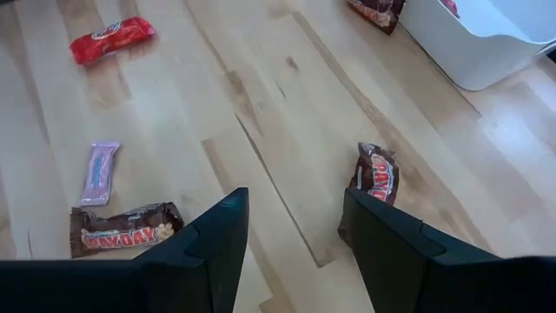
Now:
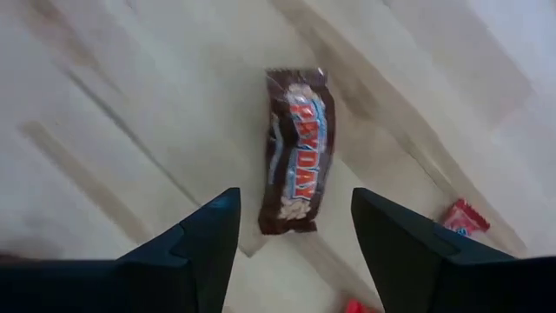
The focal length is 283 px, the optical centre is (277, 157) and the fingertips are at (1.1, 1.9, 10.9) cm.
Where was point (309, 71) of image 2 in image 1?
[384, 149]
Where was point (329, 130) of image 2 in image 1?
[394, 183]
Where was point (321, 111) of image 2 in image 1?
[391, 170]
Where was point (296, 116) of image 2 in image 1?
[375, 169]
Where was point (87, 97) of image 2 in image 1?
[245, 134]
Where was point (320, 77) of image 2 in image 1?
[390, 153]
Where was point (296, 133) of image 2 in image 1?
[373, 180]
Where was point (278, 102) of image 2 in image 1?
[364, 159]
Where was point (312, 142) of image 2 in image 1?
[383, 186]
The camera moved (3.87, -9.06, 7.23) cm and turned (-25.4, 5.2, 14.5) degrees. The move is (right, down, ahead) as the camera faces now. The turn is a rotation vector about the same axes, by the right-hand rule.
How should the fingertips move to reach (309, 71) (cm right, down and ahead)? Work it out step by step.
In image 1: (384, 149)
Lens distortion: small
Corrected for the turn = (384, 149) rotated by (25.4, -5.2, -14.5) degrees = (345, -12)
Shift in y = -12 - 71 = -83 px
Pixels from centre = -12 - 157 = -169 px
Depth = (focal length · move down - pixels from centre · move ahead) / shift = (283 · (-9.06) - (-169) · 7.23) / (-83) = (-2563.98 - (-1221.87)) / (-83) = -1342.11 / (-83) = 16.2 cm
Right of the camera = (x - centre x) · depth / focal length = (309 - 277) · 16.2 / 283 = 1.8 cm
Down from the camera = (y - centre y) · depth / focal length = (71 - 157) · 16.2 / 283 = -4.9 cm
Offset = (right, down, depth) - fingertips = (1.8, -4.9, 16.2) - (1.1, 1.9, 10.9) = (0.7, -6.8, 5.3) cm
Would closing now pinch that exact spot? no
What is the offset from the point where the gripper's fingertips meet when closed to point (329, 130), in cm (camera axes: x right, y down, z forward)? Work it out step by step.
In image 1: (394, 183)
Lens distortion: small
Corrected for the turn = (394, 183) rotated by (25.4, -5.2, -14.5) degrees = (359, 26)
Shift in y = 26 - 130 = -104 px
Pixels from centre = 26 - 157 = -131 px
Depth = (focal length · move down - pixels from centre · move ahead) / shift = (283 · (-9.06) - (-131) · 7.23) / (-104) = (-2563.98 - (-947.13)) / (-104) = -1616.85 / (-104) = 15.5 cm
Right of the camera = (x - centre x) · depth / focal length = (329 - 277) · 15.5 / 283 = 2.8 cm
Down from the camera = (y - centre y) · depth / focal length = (130 - 157) · 15.5 / 283 = -1.5 cm
Offset = (right, down, depth) - fingertips = (2.8, -1.5, 15.5) - (1.1, 1.9, 10.9) = (1.7, -3.4, 4.6) cm
Would closing now pinch that exact spot? no
